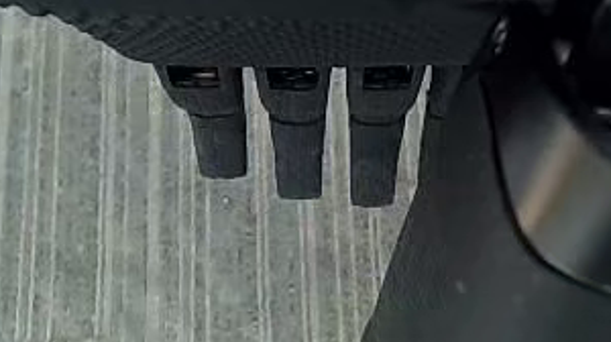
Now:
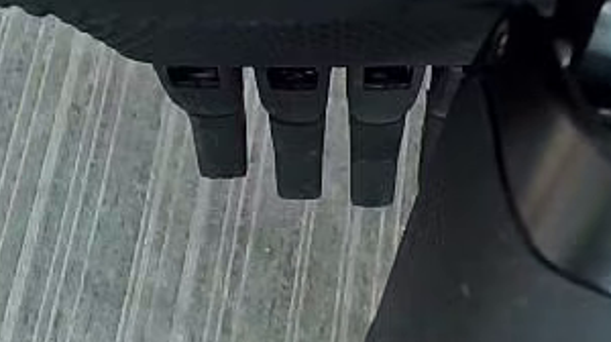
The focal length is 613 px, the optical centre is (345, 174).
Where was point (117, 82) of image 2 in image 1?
[52, 63]
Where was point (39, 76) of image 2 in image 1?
out of view
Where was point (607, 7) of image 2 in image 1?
on the gripper
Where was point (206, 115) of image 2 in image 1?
on the gripper
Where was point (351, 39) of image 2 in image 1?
on the gripper
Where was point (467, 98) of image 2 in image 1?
on the gripper
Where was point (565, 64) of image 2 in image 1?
on the gripper
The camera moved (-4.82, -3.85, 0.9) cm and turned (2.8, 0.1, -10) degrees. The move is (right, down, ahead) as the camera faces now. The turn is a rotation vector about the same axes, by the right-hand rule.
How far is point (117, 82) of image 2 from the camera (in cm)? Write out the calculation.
In image 1: (52, 63)
Lens distortion: small
Corrected for the turn = (52, 63) rotated by (-2.8, -0.1, 10) degrees = (74, 45)
Parallax in x = 74 − 117 = -43 px
Pixels from centre = 74 − 345 = -271 px
Depth = (focal length × move right − pixels from centre × move ahead) / parallax = (613 × (-4.82) − (-271) × 0.9) / (-43) = (-2954.66 − (-243.9)) / (-43) = -2710.76 / (-43) = 63.0 cm
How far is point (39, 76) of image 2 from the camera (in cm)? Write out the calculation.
In image 1: out of view, so can't triangulate
Depth ≈ 64.0 cm
